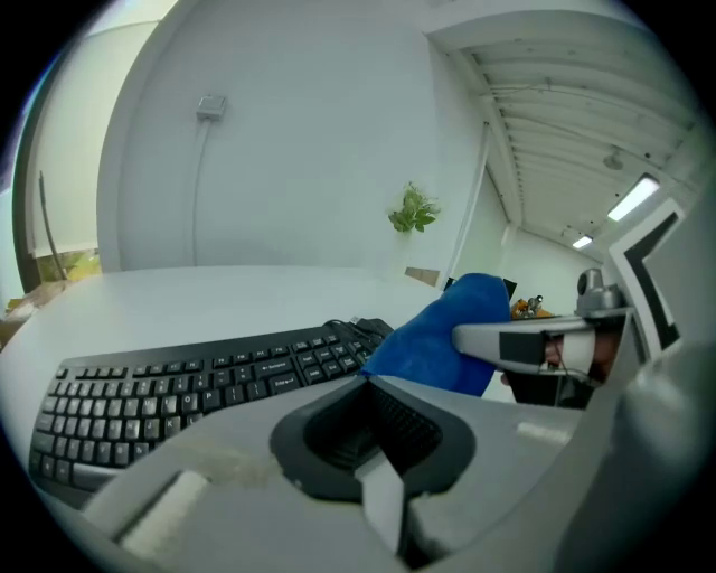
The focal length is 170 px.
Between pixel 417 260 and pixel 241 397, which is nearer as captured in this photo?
pixel 241 397

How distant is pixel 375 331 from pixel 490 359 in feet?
0.45

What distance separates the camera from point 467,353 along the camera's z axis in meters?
0.12

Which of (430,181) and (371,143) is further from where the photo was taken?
(430,181)

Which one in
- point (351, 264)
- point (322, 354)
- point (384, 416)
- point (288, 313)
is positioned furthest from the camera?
point (351, 264)

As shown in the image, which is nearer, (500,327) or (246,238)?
(500,327)

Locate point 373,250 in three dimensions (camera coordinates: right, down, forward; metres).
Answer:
(0.056, -0.214, 0.882)

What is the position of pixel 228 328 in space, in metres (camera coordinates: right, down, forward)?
(-0.188, 0.054, 0.198)

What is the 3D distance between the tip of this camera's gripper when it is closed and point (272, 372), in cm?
9.3

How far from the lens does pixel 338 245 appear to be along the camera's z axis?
751 millimetres

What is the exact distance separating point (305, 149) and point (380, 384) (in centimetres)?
73.0

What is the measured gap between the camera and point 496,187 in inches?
78.09

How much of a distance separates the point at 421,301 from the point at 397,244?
0.20 meters

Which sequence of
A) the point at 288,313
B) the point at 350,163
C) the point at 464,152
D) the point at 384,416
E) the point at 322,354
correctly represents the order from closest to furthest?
the point at 384,416 → the point at 322,354 → the point at 288,313 → the point at 350,163 → the point at 464,152

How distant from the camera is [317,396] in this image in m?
0.07

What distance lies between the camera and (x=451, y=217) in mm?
1249

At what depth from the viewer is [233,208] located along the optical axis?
44.8 centimetres

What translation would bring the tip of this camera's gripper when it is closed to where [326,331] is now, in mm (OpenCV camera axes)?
(-54, -1, 96)

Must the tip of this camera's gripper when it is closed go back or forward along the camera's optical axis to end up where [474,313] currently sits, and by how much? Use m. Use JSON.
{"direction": "forward", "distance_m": 0.021}

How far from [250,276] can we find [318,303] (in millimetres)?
210

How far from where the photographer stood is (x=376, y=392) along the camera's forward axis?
0.294ft

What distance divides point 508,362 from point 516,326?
25 millimetres

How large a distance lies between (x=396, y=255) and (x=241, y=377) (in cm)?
50.7

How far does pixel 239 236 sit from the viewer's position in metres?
0.50

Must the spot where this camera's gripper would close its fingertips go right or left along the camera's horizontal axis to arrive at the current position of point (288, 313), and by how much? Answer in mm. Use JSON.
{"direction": "left", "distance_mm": 133}

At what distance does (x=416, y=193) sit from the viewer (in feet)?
1.32

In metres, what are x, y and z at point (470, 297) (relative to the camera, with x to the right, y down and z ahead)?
(0.097, 0.006, 0.138)
